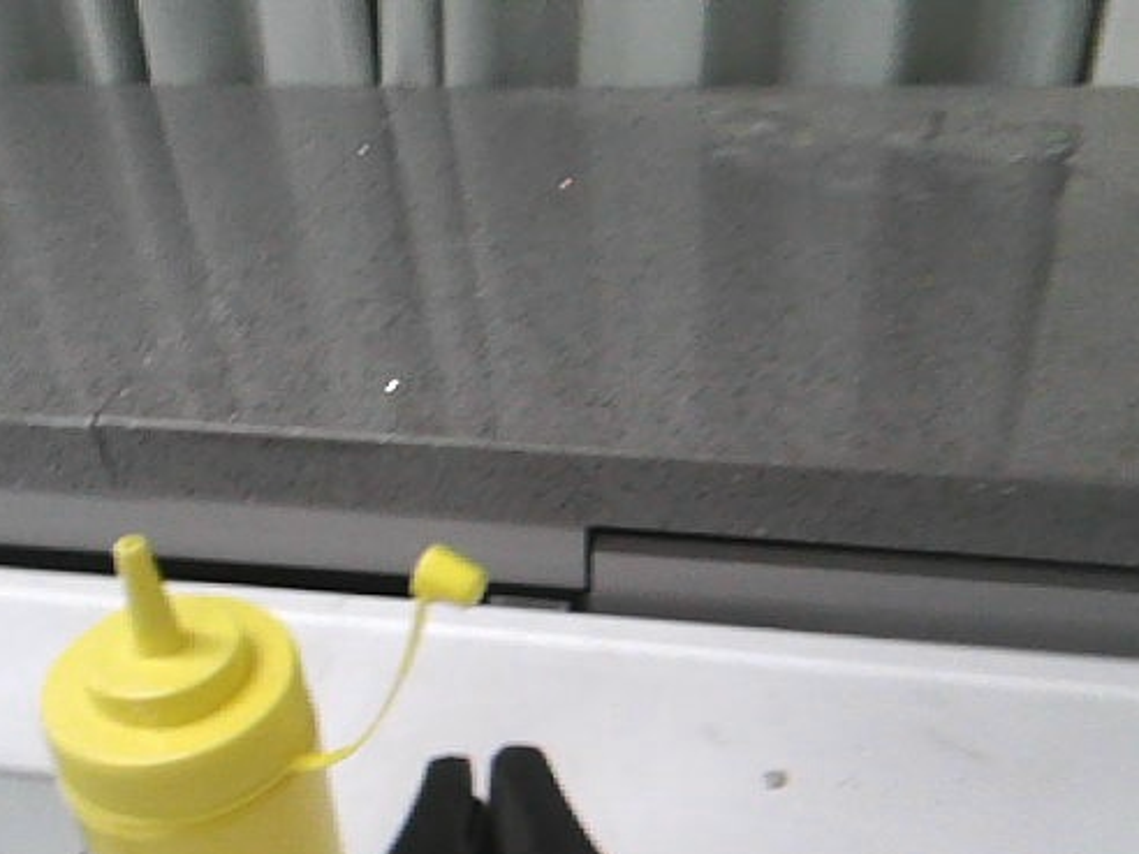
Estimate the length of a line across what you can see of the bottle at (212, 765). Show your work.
True span ≈ 7.9 cm
Endpoints: (42, 692), (336, 819)
Apparent span = √((336 - 42)² + (819 - 692)²) = 320 px
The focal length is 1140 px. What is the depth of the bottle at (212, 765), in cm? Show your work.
Distance from the camera = focal length · true span / apparent span = 1140 · 7.9 / 320 = 28.1 cm
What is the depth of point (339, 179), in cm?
79.5
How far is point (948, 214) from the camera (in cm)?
68.7
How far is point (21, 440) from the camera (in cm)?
53.6
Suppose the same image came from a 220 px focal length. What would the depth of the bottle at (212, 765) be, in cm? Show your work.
Distance from the camera = focal length · true span / apparent span = 220 · 7.9 / 320 = 5.4 cm
